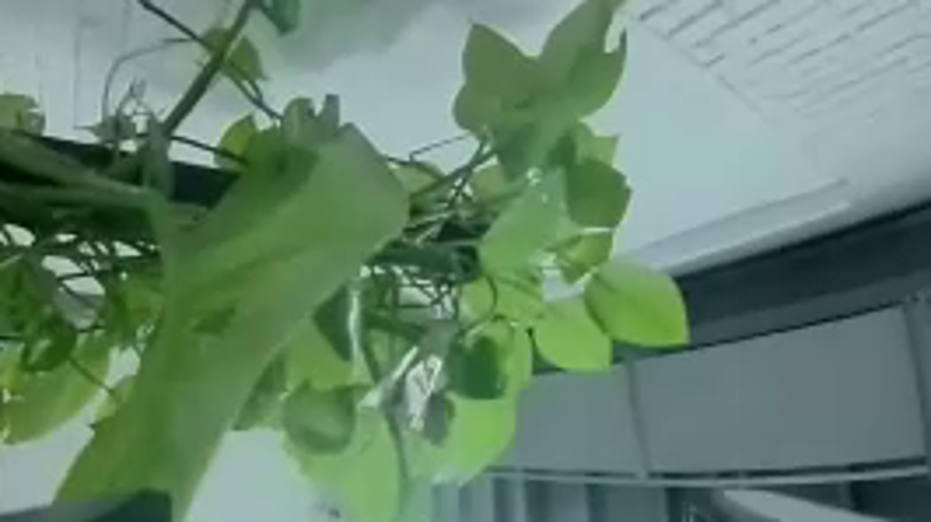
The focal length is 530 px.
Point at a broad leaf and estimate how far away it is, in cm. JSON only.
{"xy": [635, 303], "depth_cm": 70.1}
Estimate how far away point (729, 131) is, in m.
1.116
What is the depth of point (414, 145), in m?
1.106
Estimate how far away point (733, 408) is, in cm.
201.4
